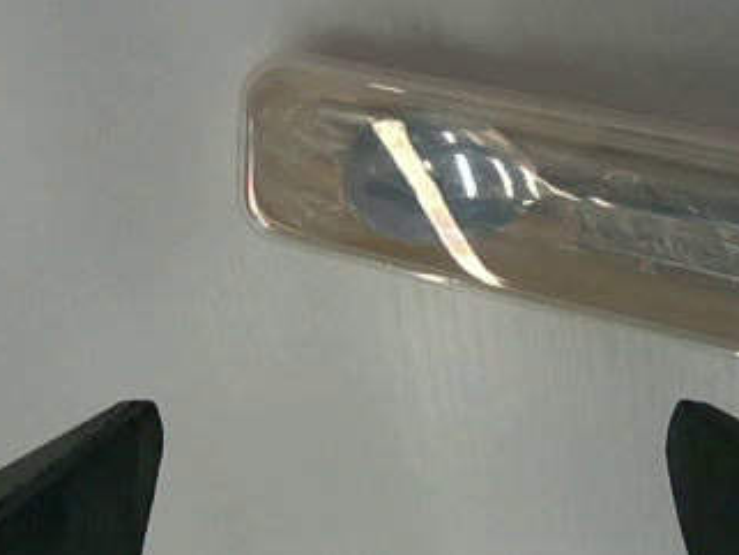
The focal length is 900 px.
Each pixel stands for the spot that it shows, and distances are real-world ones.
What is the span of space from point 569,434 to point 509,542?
47 mm

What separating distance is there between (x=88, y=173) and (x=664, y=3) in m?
0.18

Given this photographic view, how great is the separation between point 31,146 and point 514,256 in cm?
16.9

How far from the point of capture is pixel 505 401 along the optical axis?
0.865ft

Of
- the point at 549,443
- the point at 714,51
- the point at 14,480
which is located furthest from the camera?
the point at 549,443

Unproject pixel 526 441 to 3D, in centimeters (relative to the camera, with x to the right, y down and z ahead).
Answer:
(4.7, 4.9, 26.6)

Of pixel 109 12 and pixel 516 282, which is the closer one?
pixel 516 282

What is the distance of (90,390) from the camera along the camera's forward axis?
33.2cm

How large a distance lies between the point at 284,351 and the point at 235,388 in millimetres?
26

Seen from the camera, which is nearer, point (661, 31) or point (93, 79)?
point (661, 31)

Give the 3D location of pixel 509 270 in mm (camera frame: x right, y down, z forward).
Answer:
(36, -2, 232)

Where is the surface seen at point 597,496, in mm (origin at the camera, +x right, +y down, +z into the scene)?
(68, 65, 262)

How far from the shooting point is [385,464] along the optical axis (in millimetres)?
290

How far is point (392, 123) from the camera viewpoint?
22.6 centimetres

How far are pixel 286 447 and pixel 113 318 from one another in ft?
0.24

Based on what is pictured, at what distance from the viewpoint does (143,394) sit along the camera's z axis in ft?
1.06

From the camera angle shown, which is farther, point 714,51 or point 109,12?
point 109,12

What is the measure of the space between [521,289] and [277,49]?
0.10 metres

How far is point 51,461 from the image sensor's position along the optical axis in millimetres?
113

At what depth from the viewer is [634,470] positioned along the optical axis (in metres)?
0.26

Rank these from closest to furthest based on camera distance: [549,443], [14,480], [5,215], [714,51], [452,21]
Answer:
[14,480], [714,51], [452,21], [549,443], [5,215]

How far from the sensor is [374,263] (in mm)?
252

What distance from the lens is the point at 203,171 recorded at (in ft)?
0.91
